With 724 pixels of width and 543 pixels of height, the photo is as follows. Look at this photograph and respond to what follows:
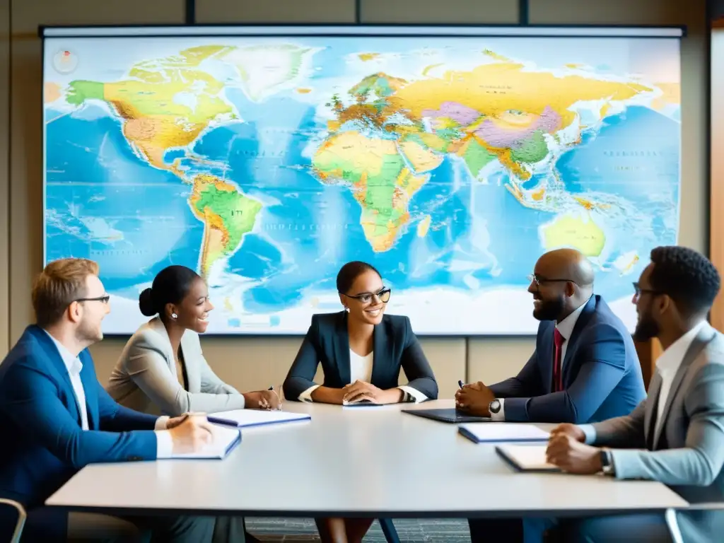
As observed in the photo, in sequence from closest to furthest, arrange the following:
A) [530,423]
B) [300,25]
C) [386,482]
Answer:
[386,482]
[530,423]
[300,25]

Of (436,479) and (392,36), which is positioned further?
(392,36)

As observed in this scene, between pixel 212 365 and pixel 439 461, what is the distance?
2.72 m

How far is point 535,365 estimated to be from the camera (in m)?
3.16

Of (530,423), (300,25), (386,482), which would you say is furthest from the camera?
(300,25)

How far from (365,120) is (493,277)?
1.22 metres

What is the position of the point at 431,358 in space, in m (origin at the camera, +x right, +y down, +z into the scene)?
(0.43, 0.53, 4.50)

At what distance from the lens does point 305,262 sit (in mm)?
4438

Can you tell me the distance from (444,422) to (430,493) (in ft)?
3.10

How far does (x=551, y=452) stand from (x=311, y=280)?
2.71 m

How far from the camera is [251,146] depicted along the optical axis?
443 centimetres

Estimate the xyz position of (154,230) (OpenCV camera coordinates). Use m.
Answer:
(-1.25, -0.25, 4.43)

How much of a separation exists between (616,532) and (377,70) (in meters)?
3.23

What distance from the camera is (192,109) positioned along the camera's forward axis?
14.5 ft

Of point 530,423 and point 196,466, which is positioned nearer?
point 196,466

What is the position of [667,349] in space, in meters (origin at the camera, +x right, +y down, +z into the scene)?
(0.85, 0.22, 2.04)

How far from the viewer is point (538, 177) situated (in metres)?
4.44

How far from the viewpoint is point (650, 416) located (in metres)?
2.09

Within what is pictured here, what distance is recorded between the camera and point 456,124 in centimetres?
443

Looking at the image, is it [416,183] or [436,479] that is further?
[416,183]

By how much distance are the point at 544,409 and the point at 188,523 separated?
4.15 ft

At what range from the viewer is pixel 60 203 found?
4.42 meters

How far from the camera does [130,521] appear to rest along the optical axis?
6.61ft
